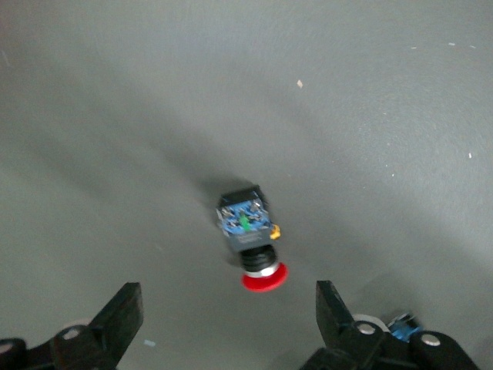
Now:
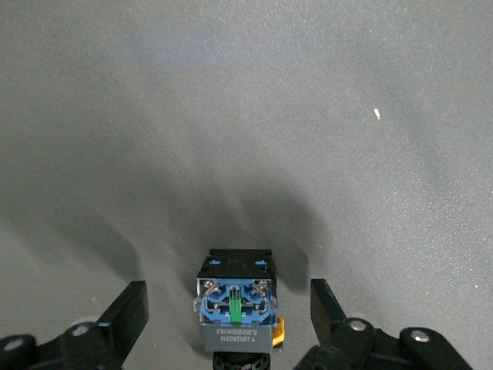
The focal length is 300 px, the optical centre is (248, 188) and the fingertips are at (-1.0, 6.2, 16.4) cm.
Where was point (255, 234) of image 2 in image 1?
[245, 177]
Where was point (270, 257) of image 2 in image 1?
[258, 188]
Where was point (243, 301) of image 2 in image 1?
[247, 217]
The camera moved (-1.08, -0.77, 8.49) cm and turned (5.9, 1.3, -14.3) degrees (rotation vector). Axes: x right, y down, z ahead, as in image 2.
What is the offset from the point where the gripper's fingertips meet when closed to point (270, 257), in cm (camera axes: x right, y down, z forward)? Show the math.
Same point in image 1: (258, 188)
Lens distortion: small
Without the rotation = (258, 188) rotated by (-5.9, -1.3, 14.3) degrees = (247, 220)
Parallax in y = 220 - 257 = -37 px
Pixels from centre = 220 - 188 = 32 px
Depth = (focal length × move down - pixels from centre × move ahead) / parallax = (300 × (-0.77) - 32 × 8.49) / (-37) = (-231 - 271.68) / (-37) = -502.68 / (-37) = 13.6 cm
Right of the camera = (x - centre x) × depth / focal length = (270 - 248) × 13.6 / 300 = 1.0 cm
Down from the camera = (y - centre y) × depth / focal length = (257 - 188) × 13.6 / 300 = 3.1 cm
Offset = (right, down, depth) - fingertips = (1.0, 3.1, 13.6) - (-1.0, 6.2, 16.4) = (2.0, -3.1, -2.8) cm
Between the fingers? no
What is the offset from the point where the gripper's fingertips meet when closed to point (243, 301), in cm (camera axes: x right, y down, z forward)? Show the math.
Same point in image 1: (247, 217)
Lens distortion: small
Without the rotation = (247, 217) rotated by (-5.9, -1.3, 14.3) degrees = (229, 246)
Parallax in y = 246 - 301 = -55 px
Pixels from centre = 246 - 188 = 58 px
Depth = (focal length × move down - pixels from centre × move ahead) / parallax = (300 × (-0.77) - 58 × 8.49) / (-55) = (-231 - 492.42) / (-55) = -723.42 / (-55) = 13.2 cm
Right of the camera = (x - centre x) × depth / focal length = (243 - 248) × 13.2 / 300 = -0.2 cm
Down from the camera = (y - centre y) × depth / focal length = (301 - 188) × 13.2 / 300 = 5.0 cm
Offset = (right, down, depth) - fingertips = (-0.2, 5.0, 13.2) - (-1.0, 6.2, 16.4) = (0.8, -1.2, -3.2) cm
Between the fingers? maybe
